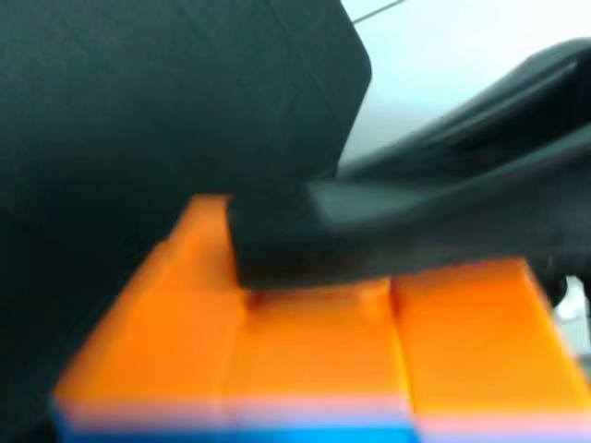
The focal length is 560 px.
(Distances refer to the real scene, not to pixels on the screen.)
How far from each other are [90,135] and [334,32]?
12.58 inches

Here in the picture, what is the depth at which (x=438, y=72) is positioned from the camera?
0.67 m

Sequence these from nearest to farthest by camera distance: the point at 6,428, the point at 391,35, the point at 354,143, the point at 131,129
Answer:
the point at 6,428 < the point at 131,129 < the point at 354,143 < the point at 391,35

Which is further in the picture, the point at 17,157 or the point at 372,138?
the point at 372,138

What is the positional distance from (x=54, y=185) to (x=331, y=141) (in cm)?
28.7

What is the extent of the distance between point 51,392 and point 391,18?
0.55 m

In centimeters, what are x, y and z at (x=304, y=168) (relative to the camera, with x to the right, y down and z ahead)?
(0.8, -4.4, 48.8)

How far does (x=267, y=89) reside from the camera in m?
0.46

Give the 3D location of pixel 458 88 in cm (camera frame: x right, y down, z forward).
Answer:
(19.7, -15.8, 68.3)

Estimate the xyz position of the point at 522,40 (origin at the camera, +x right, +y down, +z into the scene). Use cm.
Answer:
(26.5, -20.9, 66.2)

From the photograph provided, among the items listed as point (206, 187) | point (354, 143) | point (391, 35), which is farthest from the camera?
point (391, 35)

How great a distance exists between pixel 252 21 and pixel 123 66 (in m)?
0.15

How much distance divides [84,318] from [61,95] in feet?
0.40

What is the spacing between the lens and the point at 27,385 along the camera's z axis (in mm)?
270

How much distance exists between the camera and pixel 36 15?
1.007ft

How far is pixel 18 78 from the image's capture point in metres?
0.29

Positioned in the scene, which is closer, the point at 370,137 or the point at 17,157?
the point at 17,157

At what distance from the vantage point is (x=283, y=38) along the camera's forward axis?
0.49 metres

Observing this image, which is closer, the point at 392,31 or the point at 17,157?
the point at 17,157

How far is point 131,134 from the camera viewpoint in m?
0.35

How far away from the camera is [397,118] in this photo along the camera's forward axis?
664 millimetres

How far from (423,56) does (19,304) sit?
1.762ft

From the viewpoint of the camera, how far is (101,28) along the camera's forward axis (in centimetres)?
34.0
